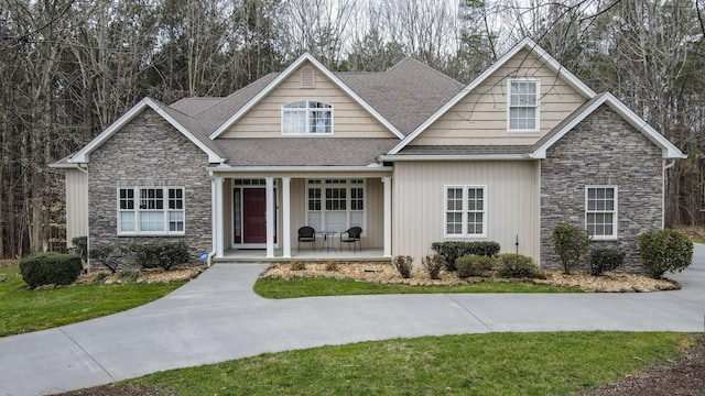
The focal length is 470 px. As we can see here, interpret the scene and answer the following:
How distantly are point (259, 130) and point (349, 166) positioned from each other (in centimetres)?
373

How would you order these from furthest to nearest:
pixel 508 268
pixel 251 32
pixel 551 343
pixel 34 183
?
pixel 251 32 → pixel 34 183 → pixel 508 268 → pixel 551 343

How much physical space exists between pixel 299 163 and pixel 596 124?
8045mm

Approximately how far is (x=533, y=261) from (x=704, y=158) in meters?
22.2

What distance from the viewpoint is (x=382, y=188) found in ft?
51.5

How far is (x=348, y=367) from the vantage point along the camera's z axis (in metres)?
5.80

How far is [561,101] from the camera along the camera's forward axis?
522 inches

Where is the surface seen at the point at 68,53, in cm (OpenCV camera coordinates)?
(-1412, -721, 2350)

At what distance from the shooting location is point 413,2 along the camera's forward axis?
2977 centimetres

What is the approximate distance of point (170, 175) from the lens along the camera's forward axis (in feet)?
43.8

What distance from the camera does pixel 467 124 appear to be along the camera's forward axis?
13.3 meters

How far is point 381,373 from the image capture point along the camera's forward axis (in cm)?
562

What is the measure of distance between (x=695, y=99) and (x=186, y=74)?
2923 centimetres

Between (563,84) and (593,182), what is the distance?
9.67ft

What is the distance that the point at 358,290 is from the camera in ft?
34.1

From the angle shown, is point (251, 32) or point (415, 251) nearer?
point (415, 251)

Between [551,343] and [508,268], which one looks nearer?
[551,343]

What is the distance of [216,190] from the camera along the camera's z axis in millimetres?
13516

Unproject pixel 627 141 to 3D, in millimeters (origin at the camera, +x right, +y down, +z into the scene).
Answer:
(7139, -1474, 12258)

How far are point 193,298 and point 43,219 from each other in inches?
608

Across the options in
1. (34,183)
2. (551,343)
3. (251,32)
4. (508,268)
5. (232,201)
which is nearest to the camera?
(551,343)

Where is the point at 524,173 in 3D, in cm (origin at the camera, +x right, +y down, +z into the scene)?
(470, -68, 1288)

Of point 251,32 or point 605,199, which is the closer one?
point 605,199
